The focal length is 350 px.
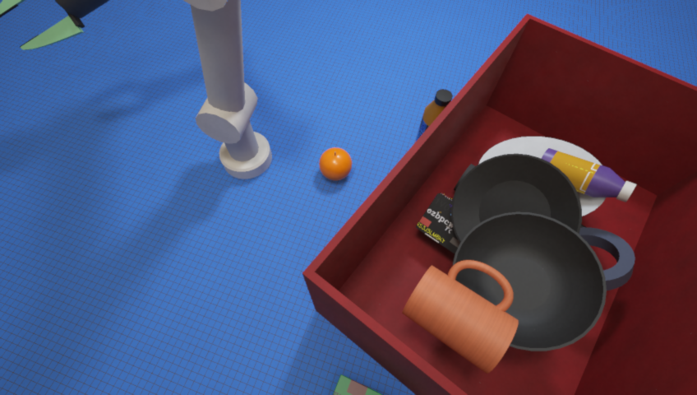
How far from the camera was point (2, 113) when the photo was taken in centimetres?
78.9

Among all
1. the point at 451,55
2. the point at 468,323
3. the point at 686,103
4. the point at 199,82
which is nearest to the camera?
the point at 468,323

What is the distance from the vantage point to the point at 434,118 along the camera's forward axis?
653 millimetres

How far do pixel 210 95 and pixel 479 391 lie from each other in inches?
23.99

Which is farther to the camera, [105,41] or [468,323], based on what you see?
[105,41]

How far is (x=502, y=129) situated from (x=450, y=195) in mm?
216

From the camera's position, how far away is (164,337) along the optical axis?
57.2 cm

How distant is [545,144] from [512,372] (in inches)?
16.00

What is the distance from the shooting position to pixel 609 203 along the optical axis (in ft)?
2.281

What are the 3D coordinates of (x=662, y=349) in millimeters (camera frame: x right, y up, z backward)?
(385, -186, -433)

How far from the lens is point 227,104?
552 millimetres

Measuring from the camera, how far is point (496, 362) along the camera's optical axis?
0.377 metres

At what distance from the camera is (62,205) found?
0.683m

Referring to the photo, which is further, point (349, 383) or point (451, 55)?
point (451, 55)

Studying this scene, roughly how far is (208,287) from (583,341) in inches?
24.85

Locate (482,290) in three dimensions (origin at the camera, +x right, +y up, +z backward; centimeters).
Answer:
(19.2, -13.3, -50.4)

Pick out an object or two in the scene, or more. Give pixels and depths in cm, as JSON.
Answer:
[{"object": "mug", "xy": [463, 314], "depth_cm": 39.3}, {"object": "bowl", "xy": [537, 277], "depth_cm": 49.1}, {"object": "bottle", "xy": [590, 176], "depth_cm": 54.3}]

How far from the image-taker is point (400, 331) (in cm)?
57.8
